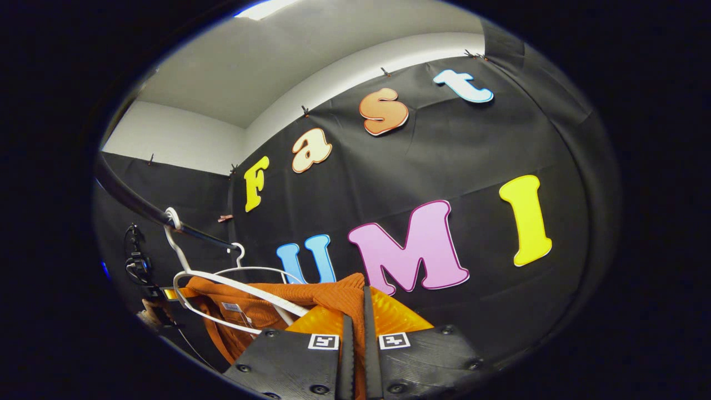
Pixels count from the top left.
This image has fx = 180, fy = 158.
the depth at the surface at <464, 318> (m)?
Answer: Approx. 0.351 meters
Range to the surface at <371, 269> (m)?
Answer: Approx. 0.532 meters
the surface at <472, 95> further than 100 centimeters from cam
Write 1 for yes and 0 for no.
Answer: 0
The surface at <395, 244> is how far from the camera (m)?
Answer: Approx. 0.507 meters
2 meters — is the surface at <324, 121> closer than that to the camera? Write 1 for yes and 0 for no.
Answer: 1
